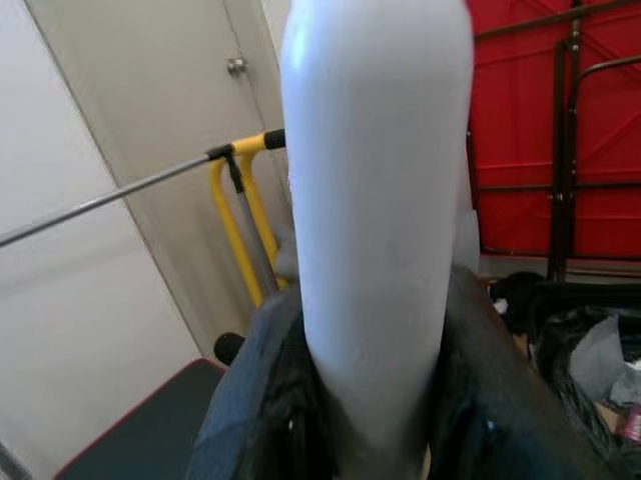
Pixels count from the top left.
Prompt: I want the one farther from the camera, pixel (213, 173) or pixel (561, 58). Return JSON.
Response: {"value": "pixel (213, 173)"}

Prompt: Find the depth of pixel (87, 159). In cm, please. Round it. Return JSON.
Response: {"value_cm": 88}

Prompt: please estimate depth for pixel (21, 369)
In cm, please. Round it. Return JSON.
Response: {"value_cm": 79}

Prompt: I'd like the distance from the camera to pixel (102, 161). In cm, please. Round it. Return JSON.
Response: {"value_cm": 91}

Prompt: Give me the depth of pixel (329, 258). In cm, please. Round it. Return JSON.
Response: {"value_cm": 6}

